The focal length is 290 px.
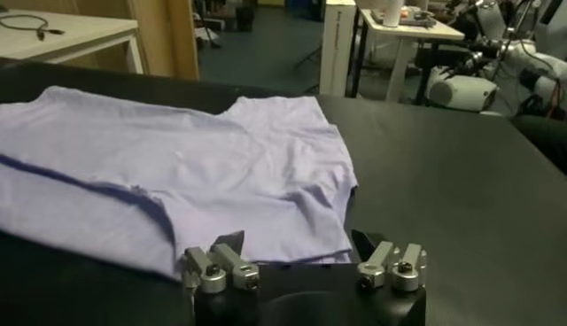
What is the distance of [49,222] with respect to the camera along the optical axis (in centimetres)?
29.0

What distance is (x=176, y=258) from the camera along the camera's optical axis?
259mm

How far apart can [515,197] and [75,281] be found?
477 mm

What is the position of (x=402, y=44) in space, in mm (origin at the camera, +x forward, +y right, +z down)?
(1290, 522, -548)

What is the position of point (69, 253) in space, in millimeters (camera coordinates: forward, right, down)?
(267, -200, 79)

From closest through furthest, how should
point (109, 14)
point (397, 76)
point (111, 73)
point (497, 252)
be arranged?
point (497, 252)
point (111, 73)
point (397, 76)
point (109, 14)

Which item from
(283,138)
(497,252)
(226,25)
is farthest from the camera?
(226,25)

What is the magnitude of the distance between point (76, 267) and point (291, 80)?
9.698 ft

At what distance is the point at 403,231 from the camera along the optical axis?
30.4 cm

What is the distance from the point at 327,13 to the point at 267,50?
298.1 centimetres

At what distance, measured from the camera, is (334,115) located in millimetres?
518

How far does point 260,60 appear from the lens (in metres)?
3.531

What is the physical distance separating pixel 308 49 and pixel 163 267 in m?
4.170

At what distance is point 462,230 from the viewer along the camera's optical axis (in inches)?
12.15

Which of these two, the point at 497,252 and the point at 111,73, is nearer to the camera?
the point at 497,252

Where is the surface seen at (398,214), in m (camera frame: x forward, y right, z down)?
(0.325, 0.126, 0.052)

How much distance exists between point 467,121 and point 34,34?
1262 millimetres

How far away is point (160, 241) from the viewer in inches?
10.97

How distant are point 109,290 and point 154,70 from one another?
222.4cm

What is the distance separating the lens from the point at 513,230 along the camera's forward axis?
1.020 feet

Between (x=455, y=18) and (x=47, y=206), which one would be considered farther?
(x=455, y=18)

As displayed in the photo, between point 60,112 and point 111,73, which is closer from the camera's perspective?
point 60,112

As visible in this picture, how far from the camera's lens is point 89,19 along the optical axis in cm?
117.5
